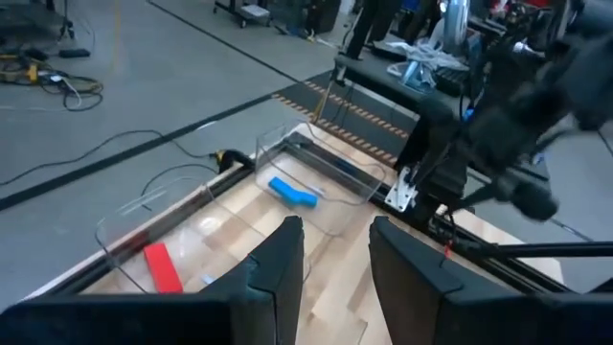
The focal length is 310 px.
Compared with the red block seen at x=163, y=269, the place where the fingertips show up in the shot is higher.
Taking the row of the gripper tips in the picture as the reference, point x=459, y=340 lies below it.
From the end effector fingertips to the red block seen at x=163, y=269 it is 0.431 metres.
